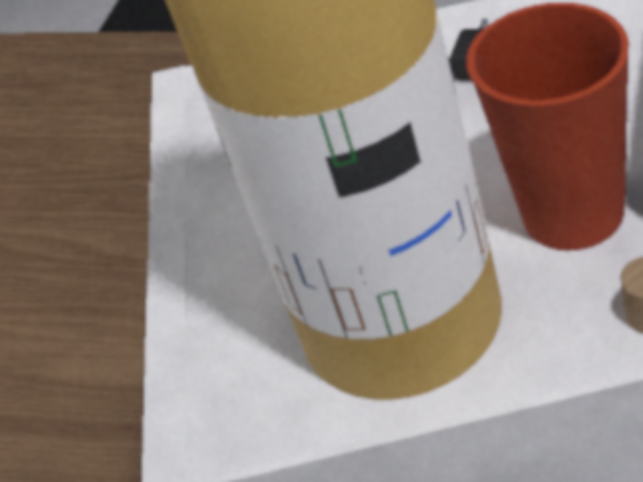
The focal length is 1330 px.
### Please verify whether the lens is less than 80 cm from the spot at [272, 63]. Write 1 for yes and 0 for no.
1

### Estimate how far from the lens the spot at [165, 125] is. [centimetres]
71.2 cm.

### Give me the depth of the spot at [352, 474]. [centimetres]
55.0 cm.

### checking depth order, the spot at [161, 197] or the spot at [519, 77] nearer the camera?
The spot at [519, 77].

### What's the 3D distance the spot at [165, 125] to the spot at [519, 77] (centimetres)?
21.8 cm.

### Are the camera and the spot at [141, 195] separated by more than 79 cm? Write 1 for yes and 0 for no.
1

